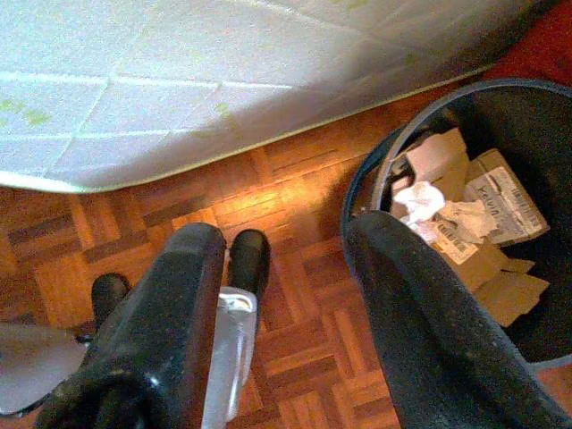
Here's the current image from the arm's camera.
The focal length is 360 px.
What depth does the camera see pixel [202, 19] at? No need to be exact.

About 10 inches.

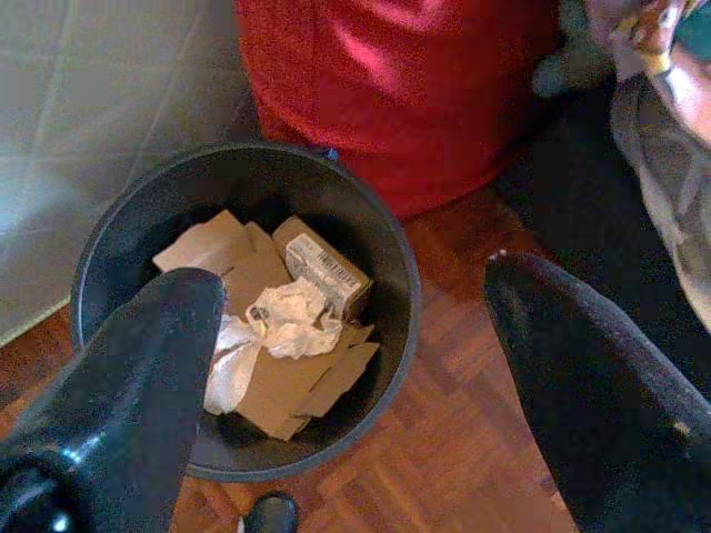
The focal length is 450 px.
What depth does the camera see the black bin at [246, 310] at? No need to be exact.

About 20 inches.

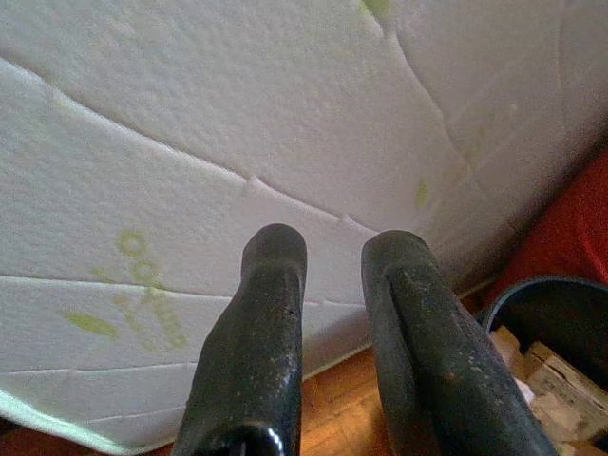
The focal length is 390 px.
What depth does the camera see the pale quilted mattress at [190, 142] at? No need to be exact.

About 7 inches.

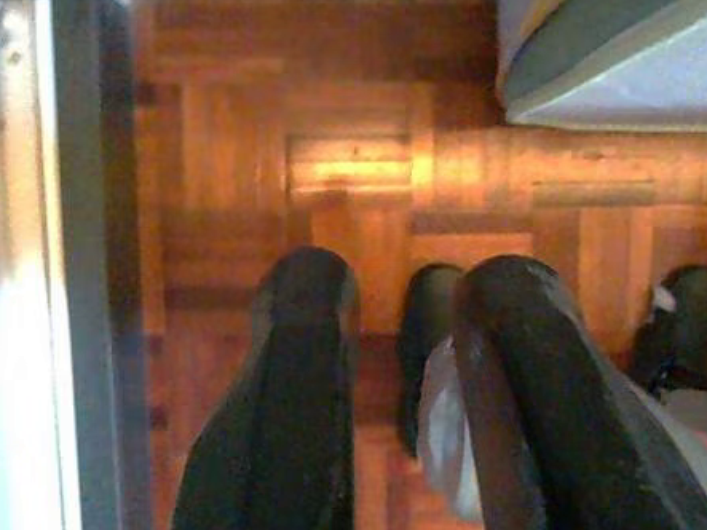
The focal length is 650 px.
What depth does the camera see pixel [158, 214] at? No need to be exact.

About 26 inches.

